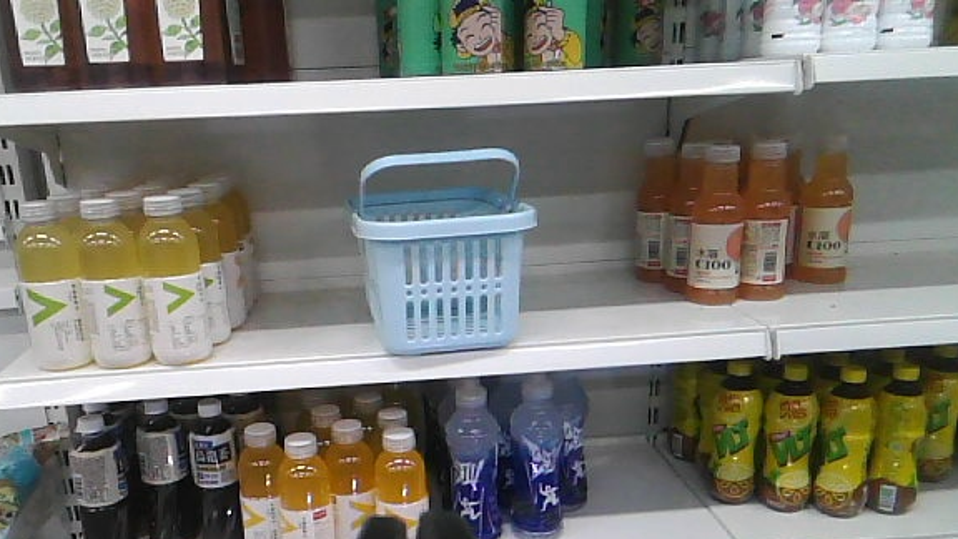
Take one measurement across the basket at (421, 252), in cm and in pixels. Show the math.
True size ≈ 16.8 cm
Edge pixels: (365, 257), (521, 245)
Size in the image = √((521 − 365)² + (257 − 245)²) = 156 px
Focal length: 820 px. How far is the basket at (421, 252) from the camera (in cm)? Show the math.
Distance from the camera = focal length × true size / size in the image = 820 × 16.8 / 156 = 88.3 cm
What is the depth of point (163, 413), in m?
1.082
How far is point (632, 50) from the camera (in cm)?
110.3
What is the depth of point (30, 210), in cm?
88.0
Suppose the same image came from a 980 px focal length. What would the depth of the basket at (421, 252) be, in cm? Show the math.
Distance from the camera = focal length × true size / size in the image = 980 × 16.8 / 156 = 105.5 cm
